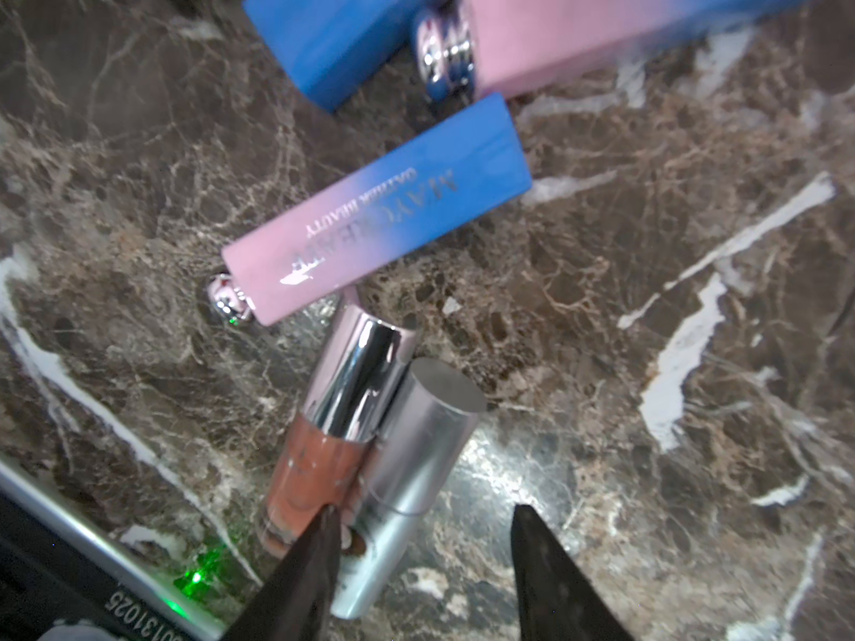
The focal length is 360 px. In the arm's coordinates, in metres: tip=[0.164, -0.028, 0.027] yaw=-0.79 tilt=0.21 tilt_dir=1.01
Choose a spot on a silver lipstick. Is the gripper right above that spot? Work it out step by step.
Silver lipstick: at (418, 438)
Going straight down, the gripper lands at: (426, 519)
Error right in the picture: about -0.002 m
Error up in the picture: about 0.024 m
Picture right, in the arm's axes = (cos(yaw), sin(yaw)) = (cos(-0.79), sin(-0.79)) = (0.704, -0.710)
Picture up, in the arm's axes = (-sin(yaw), cos(yaw)) = (0.710, 0.704)
Move = error right * picture right + error up * picture up = -0.002 * (0.704, -0.710) + 0.024 * (0.710, 0.704) = (0.016, 0.018) m
Goal = tip + move = (0.164, -0.028) + (0.016, 0.018) = (0.180, -0.010) m
Distance to move = sqrt(0.016^2 + 0.018^2) = 0.024 m
Lined up (within 0.02 m)? 0.024 >= 0.02, so no
